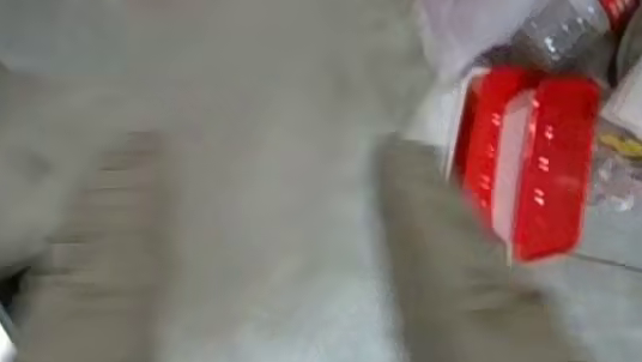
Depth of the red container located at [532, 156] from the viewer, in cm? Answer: 72.5 centimeters
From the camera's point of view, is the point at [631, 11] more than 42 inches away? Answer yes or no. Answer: no
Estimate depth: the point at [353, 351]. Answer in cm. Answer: 82.6 centimeters
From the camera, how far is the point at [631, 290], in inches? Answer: 32.7 inches
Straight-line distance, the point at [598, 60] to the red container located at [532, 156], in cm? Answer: 11.1 centimeters
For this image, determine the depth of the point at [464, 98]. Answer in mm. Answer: 708 millimeters
